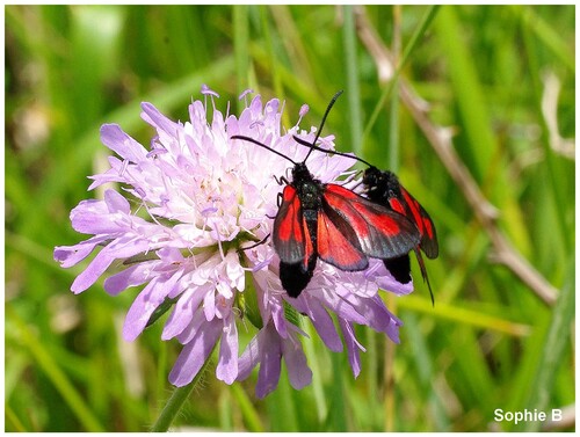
[request] the scabious flower, width
In m, please. Reply in plain English.
[reply] About 0.037 m across.
